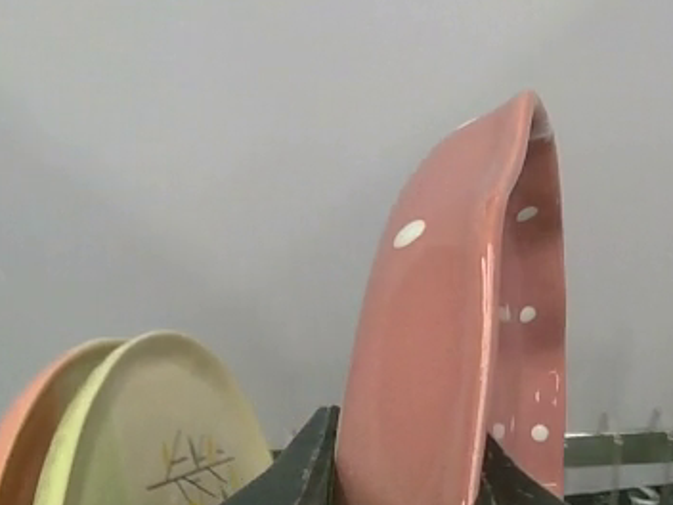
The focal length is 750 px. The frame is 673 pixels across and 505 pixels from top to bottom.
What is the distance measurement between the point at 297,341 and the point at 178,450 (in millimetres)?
384

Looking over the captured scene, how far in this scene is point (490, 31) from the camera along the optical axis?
537mm

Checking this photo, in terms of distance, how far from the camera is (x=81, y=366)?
0.908 feet

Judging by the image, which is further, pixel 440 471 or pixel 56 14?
pixel 56 14

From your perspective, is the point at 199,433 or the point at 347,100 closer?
the point at 199,433

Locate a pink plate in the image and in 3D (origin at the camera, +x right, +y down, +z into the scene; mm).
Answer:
(6, 463), at (-100, 65, 232)

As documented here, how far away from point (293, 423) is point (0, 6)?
42.9 centimetres

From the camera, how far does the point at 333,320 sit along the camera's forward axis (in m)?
0.67

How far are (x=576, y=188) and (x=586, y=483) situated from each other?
1.245 ft

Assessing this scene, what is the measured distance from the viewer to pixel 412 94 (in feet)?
1.84

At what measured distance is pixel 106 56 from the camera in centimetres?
54.4

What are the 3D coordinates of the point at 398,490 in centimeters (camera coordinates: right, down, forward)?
(0.8, 3.3, 9.9)

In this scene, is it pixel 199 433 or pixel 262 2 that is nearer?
pixel 199 433

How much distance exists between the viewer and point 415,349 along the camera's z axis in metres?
0.11

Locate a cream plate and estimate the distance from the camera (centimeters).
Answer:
(165, 452), 28.8 centimeters

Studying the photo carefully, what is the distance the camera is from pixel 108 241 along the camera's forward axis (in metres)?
0.62

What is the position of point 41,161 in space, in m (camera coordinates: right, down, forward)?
(-0.217, -0.065, 0.584)

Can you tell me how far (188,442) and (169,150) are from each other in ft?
1.04

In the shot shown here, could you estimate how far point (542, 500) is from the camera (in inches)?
3.63
